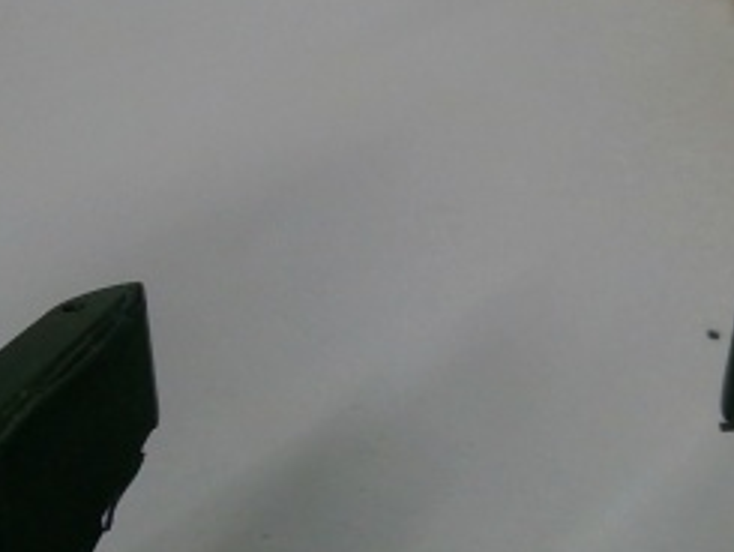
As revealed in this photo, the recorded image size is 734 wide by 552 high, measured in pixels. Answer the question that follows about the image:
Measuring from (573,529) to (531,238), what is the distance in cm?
7.7

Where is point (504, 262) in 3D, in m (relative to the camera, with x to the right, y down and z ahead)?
(0.037, -0.004, 0.174)

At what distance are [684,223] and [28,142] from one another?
0.634 feet

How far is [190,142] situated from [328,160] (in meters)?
0.042

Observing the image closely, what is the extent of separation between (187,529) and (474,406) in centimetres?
6.7

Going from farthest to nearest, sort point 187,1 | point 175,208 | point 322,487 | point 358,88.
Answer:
point 187,1
point 358,88
point 175,208
point 322,487

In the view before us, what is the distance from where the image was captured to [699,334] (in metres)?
0.164

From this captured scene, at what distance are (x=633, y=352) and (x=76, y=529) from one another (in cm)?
13.2

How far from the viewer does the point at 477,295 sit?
0.168m

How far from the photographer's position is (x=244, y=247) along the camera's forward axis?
6.85 inches

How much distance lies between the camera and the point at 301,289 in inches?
6.57

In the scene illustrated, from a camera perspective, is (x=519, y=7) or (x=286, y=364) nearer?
(x=286, y=364)

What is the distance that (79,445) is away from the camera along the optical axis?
73 millimetres

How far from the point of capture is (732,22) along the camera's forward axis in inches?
9.59

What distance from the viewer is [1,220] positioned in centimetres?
17.6

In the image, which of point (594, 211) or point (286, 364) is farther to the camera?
point (594, 211)

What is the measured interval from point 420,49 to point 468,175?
0.200ft

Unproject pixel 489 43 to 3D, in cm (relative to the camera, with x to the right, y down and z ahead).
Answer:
(4.4, -8.2, 22.9)

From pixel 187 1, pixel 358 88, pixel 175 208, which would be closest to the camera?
pixel 175 208

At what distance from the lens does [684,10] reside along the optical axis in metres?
0.246

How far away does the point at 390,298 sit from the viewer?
166 mm

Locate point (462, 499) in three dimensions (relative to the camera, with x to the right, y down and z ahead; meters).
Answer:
(0.020, 0.047, 0.138)
